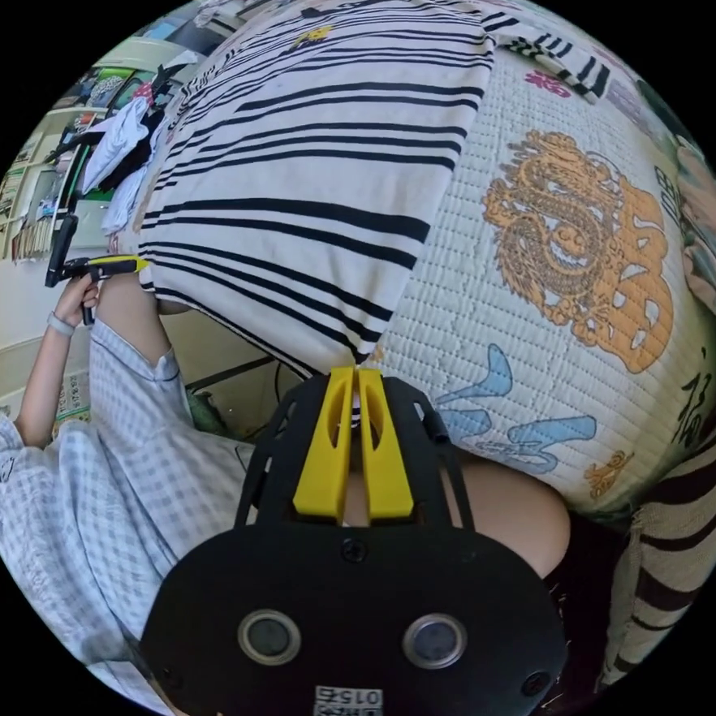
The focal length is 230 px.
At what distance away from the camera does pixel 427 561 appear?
0.038m

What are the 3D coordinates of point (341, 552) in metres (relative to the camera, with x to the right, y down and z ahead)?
(-0.004, 0.045, 0.041)

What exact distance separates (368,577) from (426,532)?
0.018 meters

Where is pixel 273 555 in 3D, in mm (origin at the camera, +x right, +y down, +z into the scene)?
(-20, 46, 39)

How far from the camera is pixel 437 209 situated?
0.589 ft

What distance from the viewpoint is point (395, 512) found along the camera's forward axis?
0.055m

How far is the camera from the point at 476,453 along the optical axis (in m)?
0.226

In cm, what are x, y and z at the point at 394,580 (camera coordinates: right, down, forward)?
(0.8, 4.9, 3.5)

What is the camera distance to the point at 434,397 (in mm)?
222

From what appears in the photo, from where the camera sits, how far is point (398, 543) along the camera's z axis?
4.3cm

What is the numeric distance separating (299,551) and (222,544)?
21mm

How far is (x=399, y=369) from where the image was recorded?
225mm

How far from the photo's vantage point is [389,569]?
0.122ft

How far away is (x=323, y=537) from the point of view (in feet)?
0.145

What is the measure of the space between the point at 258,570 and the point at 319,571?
0.048 ft
